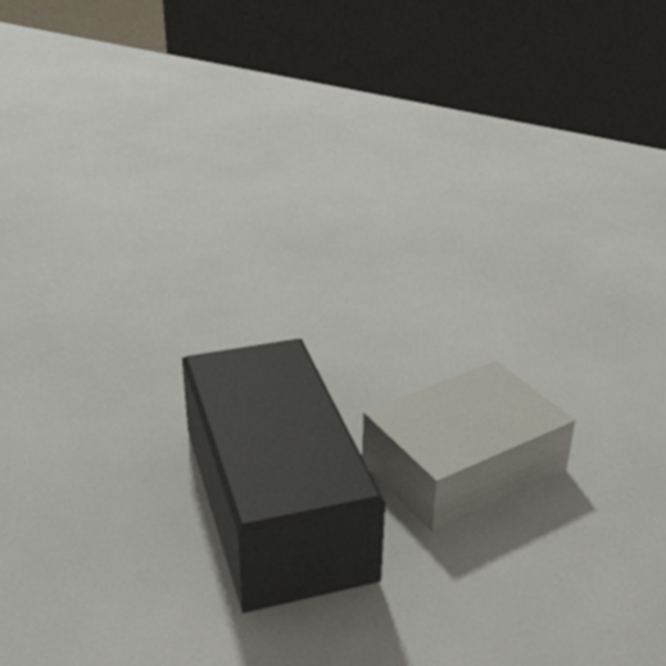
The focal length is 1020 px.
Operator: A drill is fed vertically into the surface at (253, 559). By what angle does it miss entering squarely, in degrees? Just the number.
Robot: 90
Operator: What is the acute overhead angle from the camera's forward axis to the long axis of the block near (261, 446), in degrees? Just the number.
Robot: 17
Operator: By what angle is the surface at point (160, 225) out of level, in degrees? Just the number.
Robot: 0
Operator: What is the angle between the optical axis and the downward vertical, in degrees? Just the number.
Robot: 57
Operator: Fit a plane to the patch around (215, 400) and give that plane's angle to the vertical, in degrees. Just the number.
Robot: 90
